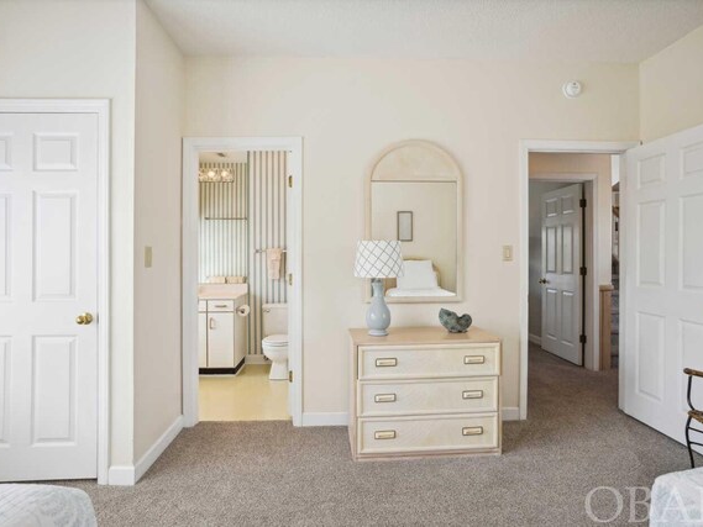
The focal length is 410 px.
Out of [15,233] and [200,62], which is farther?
[200,62]

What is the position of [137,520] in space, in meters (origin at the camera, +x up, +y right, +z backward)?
(-1.17, -0.98, -1.86)

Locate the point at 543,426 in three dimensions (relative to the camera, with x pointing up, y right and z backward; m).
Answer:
(-1.15, 1.35, -2.94)

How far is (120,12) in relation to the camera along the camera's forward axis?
2177 mm

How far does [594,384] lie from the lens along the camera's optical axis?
3943 mm

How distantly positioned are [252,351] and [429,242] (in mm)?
2704

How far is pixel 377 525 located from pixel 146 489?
121 cm

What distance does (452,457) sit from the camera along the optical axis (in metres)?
2.47

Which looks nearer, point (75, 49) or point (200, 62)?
point (75, 49)

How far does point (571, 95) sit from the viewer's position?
10.0ft

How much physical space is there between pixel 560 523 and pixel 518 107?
8.58ft

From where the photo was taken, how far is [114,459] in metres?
2.16

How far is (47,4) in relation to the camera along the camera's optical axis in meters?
2.15

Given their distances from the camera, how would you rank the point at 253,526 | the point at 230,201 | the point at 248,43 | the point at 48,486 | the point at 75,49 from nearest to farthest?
the point at 48,486, the point at 253,526, the point at 75,49, the point at 248,43, the point at 230,201

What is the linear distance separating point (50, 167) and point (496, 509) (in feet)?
9.31

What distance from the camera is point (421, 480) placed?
221cm

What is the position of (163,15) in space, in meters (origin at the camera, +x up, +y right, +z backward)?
(1.47, -1.12, -2.41)

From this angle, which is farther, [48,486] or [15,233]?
[15,233]

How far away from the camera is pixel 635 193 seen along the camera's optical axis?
9.96ft

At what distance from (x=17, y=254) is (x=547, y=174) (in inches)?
179

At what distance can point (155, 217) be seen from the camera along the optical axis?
2.47m

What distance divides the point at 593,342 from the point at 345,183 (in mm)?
3341

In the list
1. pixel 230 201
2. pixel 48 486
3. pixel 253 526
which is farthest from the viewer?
pixel 230 201
